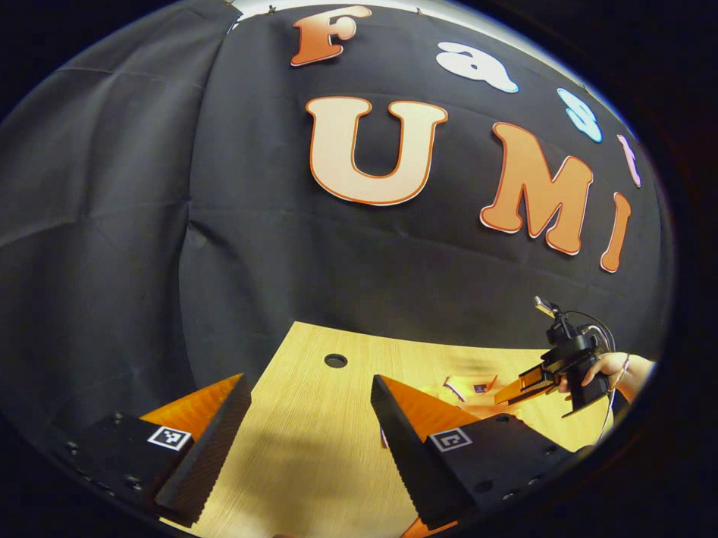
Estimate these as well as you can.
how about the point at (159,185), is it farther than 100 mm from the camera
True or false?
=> true
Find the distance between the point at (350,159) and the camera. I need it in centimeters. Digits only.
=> 53.0
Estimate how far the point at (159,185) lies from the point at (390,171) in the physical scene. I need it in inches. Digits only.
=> 20.4
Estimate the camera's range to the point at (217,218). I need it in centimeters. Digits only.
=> 49.4
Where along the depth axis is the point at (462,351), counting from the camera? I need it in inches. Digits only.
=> 25.9
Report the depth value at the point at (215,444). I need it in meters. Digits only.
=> 0.063
